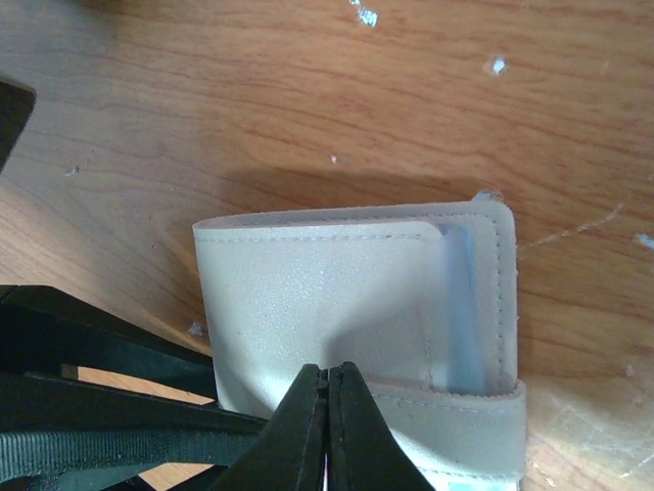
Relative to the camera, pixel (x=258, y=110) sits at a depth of 11 centimeters.
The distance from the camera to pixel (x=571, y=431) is 9 centimeters.
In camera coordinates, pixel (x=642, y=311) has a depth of 8 centimeters.
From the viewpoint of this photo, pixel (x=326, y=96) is 10 centimeters away.
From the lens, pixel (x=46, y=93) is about 16 centimeters away.
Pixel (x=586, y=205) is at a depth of 8 centimeters.
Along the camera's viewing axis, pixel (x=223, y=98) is 12 centimeters out.
